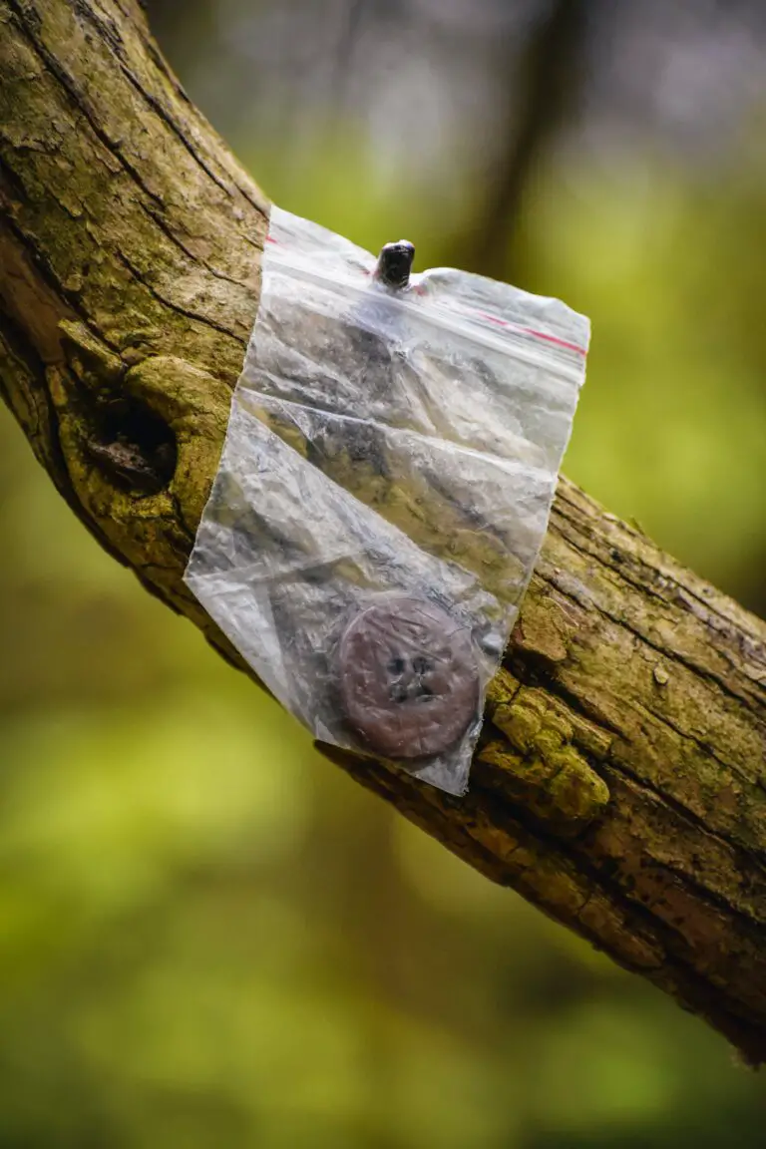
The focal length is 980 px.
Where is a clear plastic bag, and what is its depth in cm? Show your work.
Position in the image: (387, 492)
Endpoints: (364, 749), (415, 276)
Apparent span = sqrt((415 - 364)**2 + (749 - 276)**2) = 476 px
Actual span ~ 7.6 cm
Depth = focal length * actual span / apparent span = 980 * 7.6 / 476 = 15.6 cm
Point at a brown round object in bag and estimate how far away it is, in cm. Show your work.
Position in the image: (408, 678)
Endpoints: (393, 597), (423, 757)
Apparent span = sqrt((423 - 393)**2 + (757 - 597)**2) = 163 px
Actual span ~ 2.4 cm
Depth = focal length * actual span / apparent span = 980 * 2.4 / 163 = 14.4 cm
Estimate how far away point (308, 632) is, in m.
0.148
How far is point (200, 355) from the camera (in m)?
0.154
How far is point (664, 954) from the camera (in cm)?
16.3
